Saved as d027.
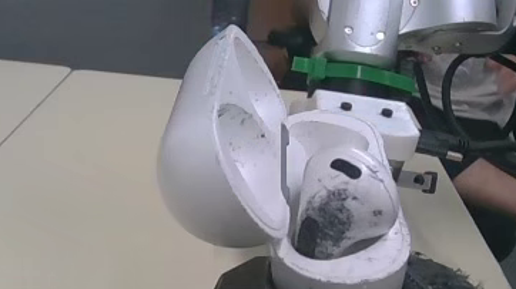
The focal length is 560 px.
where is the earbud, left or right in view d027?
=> right
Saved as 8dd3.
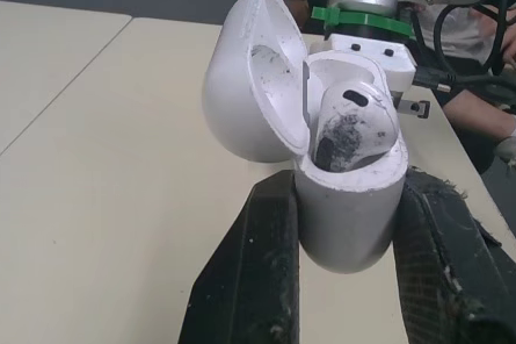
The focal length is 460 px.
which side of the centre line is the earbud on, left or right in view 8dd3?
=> right
